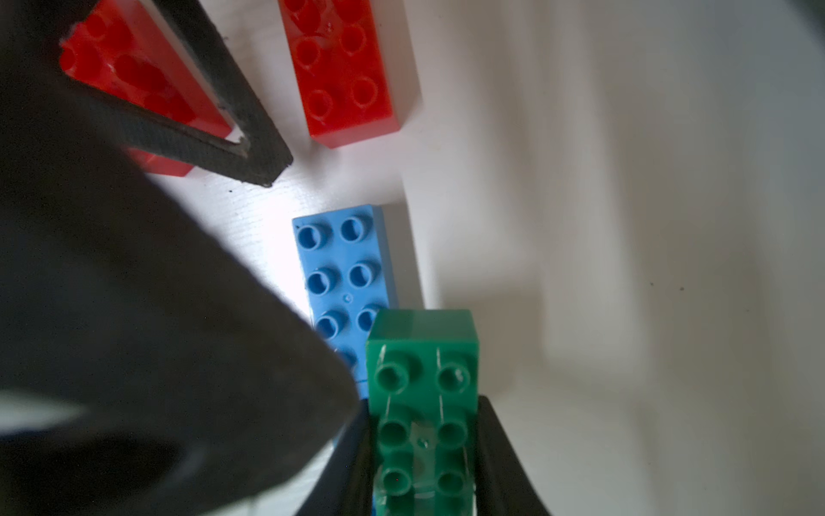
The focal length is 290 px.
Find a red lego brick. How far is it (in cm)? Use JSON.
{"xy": [331, 27], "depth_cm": 10.3}
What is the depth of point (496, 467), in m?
0.07
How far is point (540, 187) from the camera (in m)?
0.12
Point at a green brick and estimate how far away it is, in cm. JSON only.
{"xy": [422, 345], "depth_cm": 7.7}
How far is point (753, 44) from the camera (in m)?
0.11
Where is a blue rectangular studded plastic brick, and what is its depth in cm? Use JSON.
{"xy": [342, 237], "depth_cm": 10.7}
